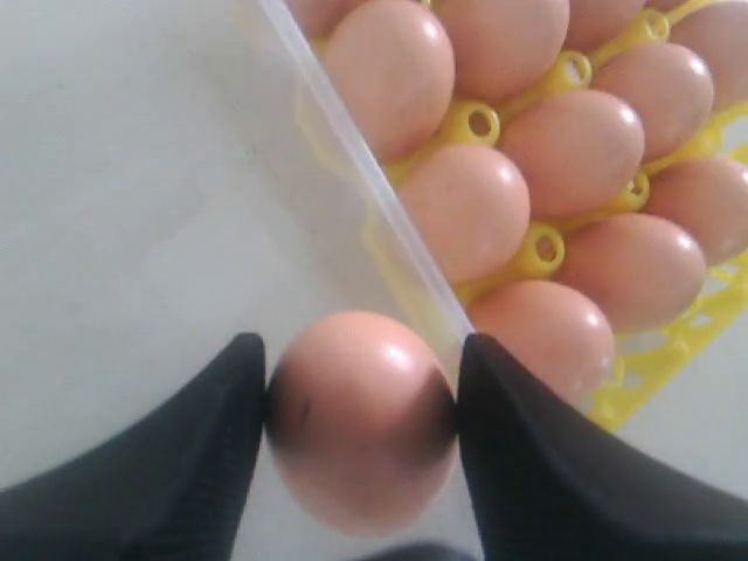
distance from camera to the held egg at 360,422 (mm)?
approx. 110 millimeters
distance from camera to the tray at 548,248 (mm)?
approx. 200 millimeters
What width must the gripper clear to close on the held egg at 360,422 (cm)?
approx. 3.8 centimeters
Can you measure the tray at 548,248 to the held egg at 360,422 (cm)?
approx. 11.6 centimeters
